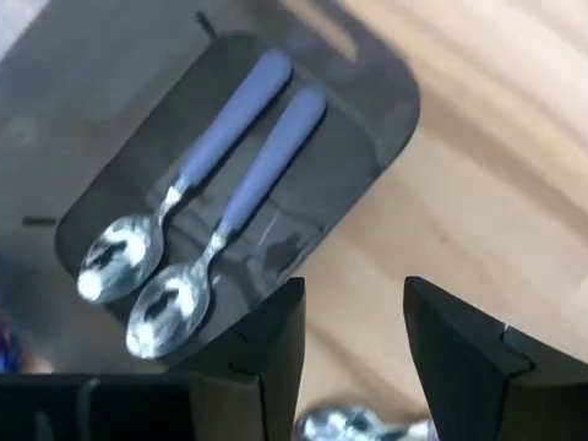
What depth does the camera see the tray at (255,254) at (millimetres)? Format: JSON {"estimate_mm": 220}
How far must the arm move sideways so the gripper is aligned with the tray at (255,254) (millimetres)? Format: JSON Count right as positive. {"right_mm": -48}
